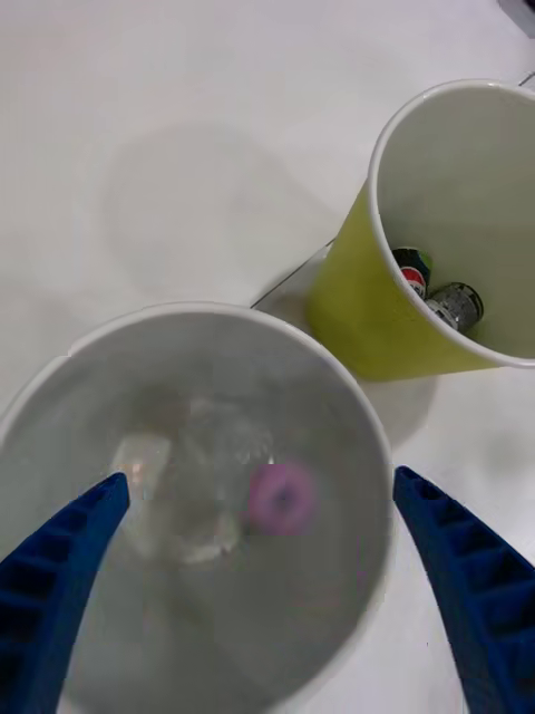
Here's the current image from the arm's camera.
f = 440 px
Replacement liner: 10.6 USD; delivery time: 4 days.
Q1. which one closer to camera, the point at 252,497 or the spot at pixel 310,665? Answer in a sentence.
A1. The spot at pixel 310,665 is in front.

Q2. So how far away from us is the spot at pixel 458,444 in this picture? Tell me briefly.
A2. 0.492 metres, roughly.

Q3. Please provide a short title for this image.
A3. Gripper Above Two Open Containers

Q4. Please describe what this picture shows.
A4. Two blue gripper fingers are positioned over a grey-white round container holding some blurry items and a pink object, beside a yellow-green container with two small cylindrical objects inside, all on a pale surface.

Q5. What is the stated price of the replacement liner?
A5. 10.6 USD

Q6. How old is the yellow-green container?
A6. The photograph does not show how old the container is.

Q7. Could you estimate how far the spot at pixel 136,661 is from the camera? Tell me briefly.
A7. Approximately 0.243 metres.

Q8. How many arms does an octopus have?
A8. Eight arms

